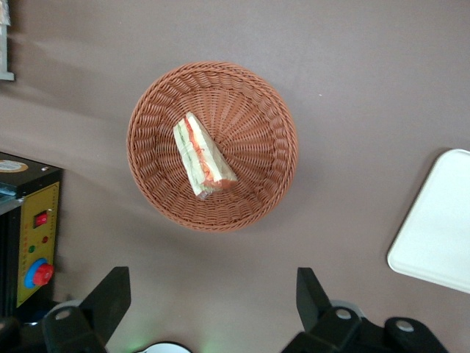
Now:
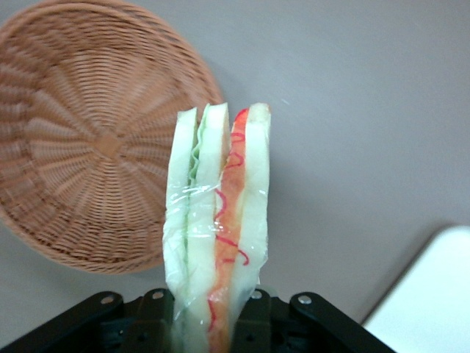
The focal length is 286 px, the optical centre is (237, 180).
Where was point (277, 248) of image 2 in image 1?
[333, 192]
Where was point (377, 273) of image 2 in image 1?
[404, 193]
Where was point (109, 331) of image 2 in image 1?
on the gripper
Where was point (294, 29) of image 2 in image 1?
[318, 47]
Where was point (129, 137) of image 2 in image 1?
[226, 142]
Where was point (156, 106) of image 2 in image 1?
[239, 118]
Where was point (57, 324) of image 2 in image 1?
on the gripper
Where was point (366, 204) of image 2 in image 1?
[387, 149]
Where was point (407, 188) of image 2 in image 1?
[412, 132]
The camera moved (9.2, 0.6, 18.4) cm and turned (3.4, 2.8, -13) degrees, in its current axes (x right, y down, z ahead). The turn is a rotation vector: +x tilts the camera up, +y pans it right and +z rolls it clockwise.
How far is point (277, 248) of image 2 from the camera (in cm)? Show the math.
Same point in image 1: (333, 192)
Lens distortion: small
Without the rotation = (333, 192) rotated by (-3.4, -2.8, 13) degrees = (311, 228)
Parallax in x = 311 - 277 = 34 px
Pixels from centre = 311 - 237 = 74 px
Depth = (focal length * move right - pixels from centre * move ahead) / parallax = (286 * 9.2 - 74 * 18.4) / 34 = (2631.2 - 1361.6) / 34 = 1269.6 / 34 = 37.3 cm
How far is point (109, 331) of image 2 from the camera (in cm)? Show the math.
Same point in image 1: it moves with the camera, so can't triangulate
Depth by eye ~ 10.4 cm
